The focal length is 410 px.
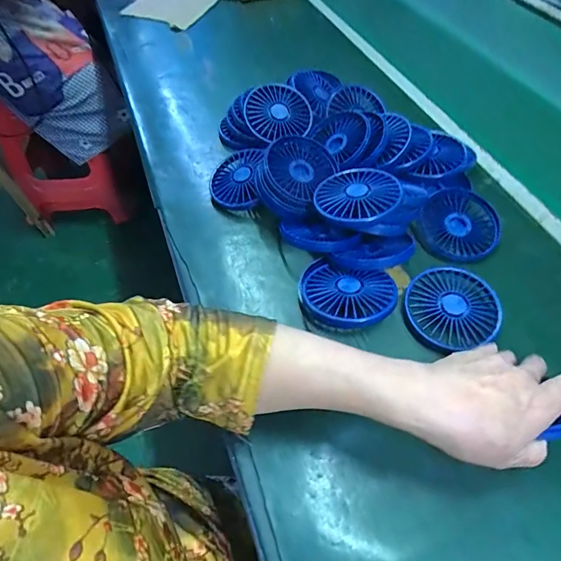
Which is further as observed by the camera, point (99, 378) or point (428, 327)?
point (428, 327)

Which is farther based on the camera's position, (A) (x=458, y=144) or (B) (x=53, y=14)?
(B) (x=53, y=14)

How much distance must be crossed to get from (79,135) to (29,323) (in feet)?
3.327

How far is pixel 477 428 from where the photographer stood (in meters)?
0.266

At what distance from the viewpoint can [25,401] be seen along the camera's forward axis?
205mm

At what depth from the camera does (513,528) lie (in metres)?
0.302

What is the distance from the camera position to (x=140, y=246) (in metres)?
1.439

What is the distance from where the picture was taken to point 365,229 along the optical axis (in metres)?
0.408

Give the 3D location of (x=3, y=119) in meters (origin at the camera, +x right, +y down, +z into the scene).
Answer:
(-0.675, -0.391, 0.994)

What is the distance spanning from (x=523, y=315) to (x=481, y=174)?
20.5 cm

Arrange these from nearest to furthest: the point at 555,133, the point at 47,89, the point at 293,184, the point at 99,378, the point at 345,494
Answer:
the point at 99,378 < the point at 345,494 < the point at 293,184 < the point at 47,89 < the point at 555,133

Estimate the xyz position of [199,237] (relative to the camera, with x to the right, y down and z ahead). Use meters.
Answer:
(-0.094, -0.049, 0.478)

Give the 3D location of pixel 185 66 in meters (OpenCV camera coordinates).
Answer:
(-0.161, -0.359, 0.696)

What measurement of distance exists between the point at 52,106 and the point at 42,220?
39.2cm

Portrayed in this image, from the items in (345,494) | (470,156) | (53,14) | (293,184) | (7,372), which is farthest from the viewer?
(53,14)

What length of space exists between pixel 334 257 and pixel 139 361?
0.224 meters

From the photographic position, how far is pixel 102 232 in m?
1.366

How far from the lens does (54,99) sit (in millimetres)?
955

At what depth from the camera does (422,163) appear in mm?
501

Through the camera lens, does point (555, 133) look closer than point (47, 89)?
No

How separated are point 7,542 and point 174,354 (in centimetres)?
15.0

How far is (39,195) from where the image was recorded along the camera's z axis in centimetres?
118.0

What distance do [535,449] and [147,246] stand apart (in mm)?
1341
